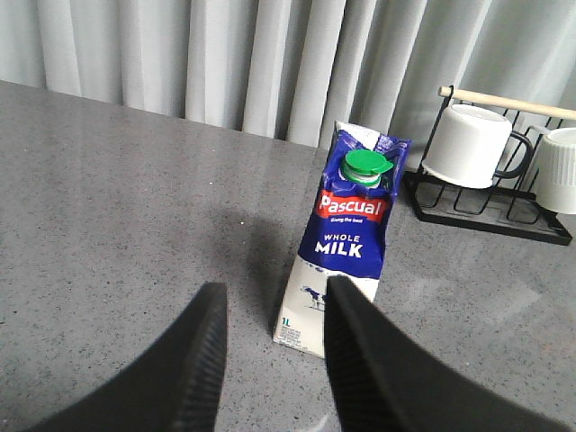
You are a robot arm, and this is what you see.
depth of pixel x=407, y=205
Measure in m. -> Approximately 0.671 meters
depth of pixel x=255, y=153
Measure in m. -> Approximately 0.731 meters
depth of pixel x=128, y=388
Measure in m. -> Approximately 0.068 meters
